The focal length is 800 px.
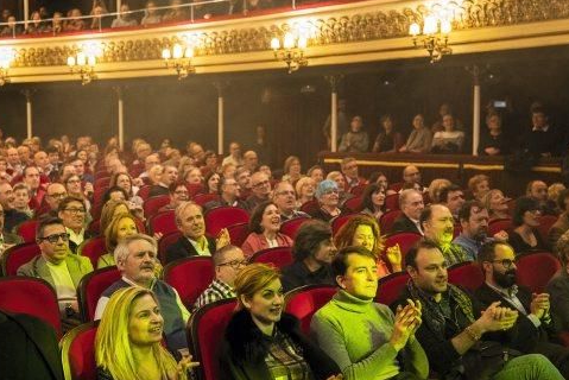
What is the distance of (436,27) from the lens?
1291 centimetres

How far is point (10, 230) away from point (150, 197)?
2621 mm

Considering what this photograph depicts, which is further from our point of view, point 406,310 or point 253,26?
point 253,26

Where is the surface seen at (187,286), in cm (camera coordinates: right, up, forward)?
(-57, -57, 471)

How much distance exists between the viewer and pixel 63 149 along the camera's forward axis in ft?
52.8

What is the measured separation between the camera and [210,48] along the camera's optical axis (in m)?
17.1

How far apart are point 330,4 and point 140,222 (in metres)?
9.43

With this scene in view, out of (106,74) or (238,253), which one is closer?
(238,253)

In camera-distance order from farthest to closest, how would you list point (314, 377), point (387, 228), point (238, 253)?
point (387, 228), point (238, 253), point (314, 377)

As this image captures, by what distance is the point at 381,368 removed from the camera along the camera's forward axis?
3429mm

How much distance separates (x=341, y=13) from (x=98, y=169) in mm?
5168

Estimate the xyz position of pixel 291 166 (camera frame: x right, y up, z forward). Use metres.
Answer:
(0.09, 0.32, 11.26)

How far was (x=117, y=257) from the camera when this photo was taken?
3.86 meters

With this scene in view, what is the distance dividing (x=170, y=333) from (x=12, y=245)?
6.22ft

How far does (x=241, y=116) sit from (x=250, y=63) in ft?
8.63

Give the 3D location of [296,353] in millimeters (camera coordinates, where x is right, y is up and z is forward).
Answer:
(48, -673, 3319)

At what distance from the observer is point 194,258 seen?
4.80 metres

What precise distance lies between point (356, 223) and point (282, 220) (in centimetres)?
278

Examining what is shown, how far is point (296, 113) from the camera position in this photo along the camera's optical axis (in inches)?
695

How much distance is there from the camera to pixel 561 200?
699 centimetres

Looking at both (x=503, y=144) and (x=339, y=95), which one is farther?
(x=339, y=95)

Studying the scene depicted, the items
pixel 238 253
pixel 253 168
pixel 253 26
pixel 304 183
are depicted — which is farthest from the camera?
pixel 253 26

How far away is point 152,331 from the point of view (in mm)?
2822
